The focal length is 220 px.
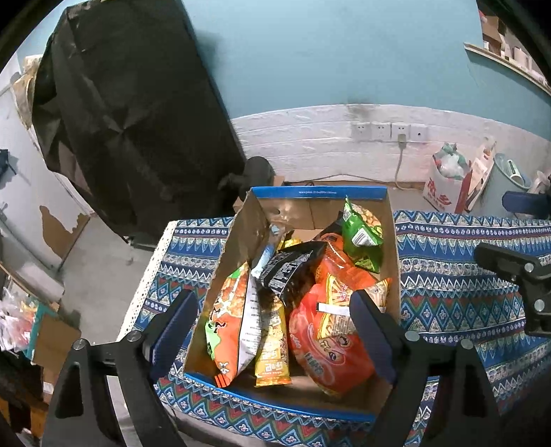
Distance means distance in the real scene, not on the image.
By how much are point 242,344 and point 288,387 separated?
113mm

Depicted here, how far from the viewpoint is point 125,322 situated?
36.3cm

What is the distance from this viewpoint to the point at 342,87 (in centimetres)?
66.5

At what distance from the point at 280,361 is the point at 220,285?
12.8cm

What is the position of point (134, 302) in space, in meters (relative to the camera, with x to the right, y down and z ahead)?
(-0.325, 0.180, 0.396)

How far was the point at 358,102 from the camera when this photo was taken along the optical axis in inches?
27.30

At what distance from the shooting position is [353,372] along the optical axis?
0.626 ft

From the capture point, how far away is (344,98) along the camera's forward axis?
2.291ft

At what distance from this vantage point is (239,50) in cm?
61.4

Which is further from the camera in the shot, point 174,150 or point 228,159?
point 228,159

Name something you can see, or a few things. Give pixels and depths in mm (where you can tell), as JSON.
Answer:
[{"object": "blue patterned cloth", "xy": [457, 287]}, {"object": "yellow packet", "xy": [274, 350], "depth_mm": 233}, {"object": "green bag", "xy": [364, 238], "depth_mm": 253}, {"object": "big orange bag", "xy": [323, 343], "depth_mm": 228}, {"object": "black bag", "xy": [291, 273], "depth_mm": 265}, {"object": "blue cardboard box", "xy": [320, 193], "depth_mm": 335}]

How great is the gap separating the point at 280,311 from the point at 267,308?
19 mm

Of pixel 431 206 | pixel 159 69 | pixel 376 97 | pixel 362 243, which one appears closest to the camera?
pixel 362 243

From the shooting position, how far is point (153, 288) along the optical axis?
41.6cm

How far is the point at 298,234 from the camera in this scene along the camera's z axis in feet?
1.374

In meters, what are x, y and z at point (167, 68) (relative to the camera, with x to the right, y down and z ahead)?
(-0.334, -0.491, 0.482)

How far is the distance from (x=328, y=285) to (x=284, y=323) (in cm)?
8.5

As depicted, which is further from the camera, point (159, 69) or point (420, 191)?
point (420, 191)
